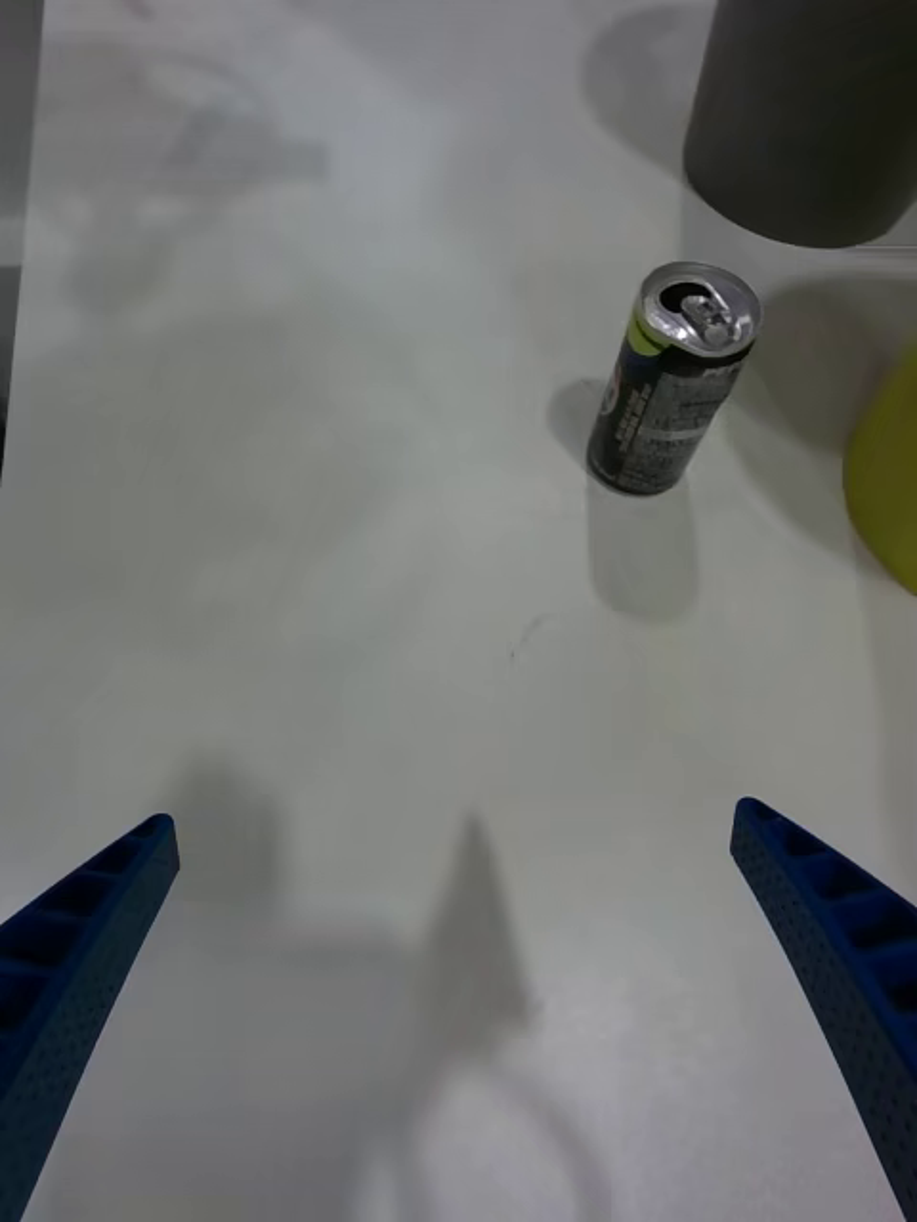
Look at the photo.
Prompt: How far is the can from where the picture was taken?
A) 62.3 cm B) 29.6 cm C) 14.0 cm
Response: B

Prompt: How wide does the hand have to open to take the can?
A) 3.2 cm B) 2.1 cm C) 4.9 cm
Response: C

Prompt: What would a ruler say the can is, lengthwise?
A) 2.4 cm B) 1.1 cm C) 5.1 cm D) 10.8 cm
Response: D

